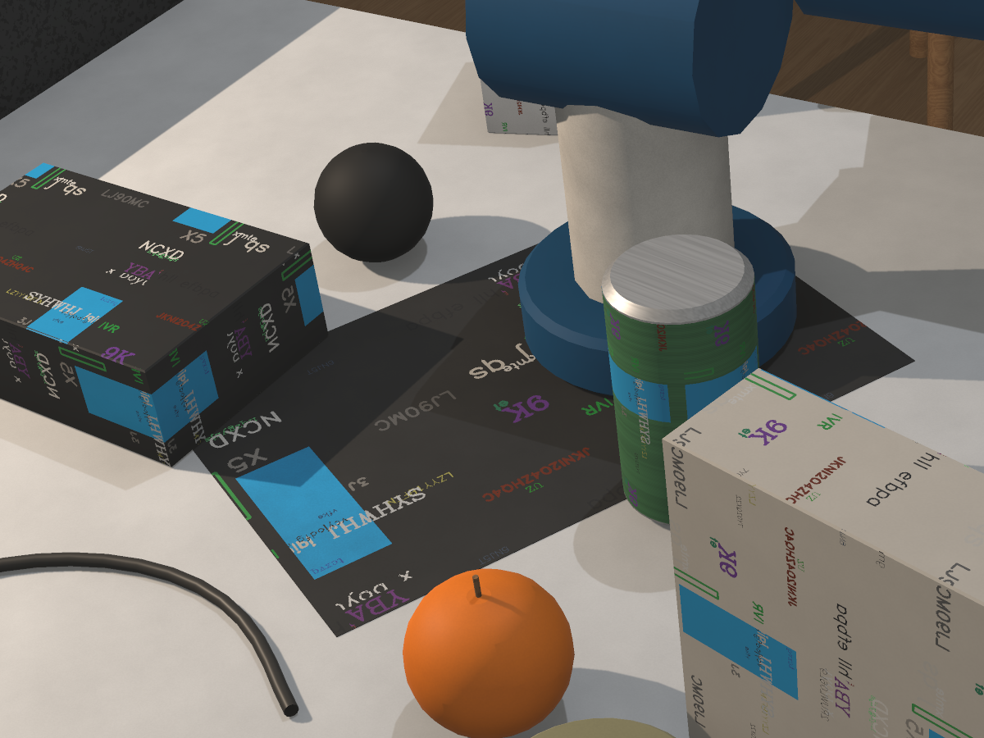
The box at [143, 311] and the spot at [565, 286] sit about 213 mm from each other.
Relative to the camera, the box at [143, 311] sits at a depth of 992 mm.
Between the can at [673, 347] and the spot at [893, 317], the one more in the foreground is the can at [673, 347].
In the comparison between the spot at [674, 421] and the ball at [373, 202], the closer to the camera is the spot at [674, 421].
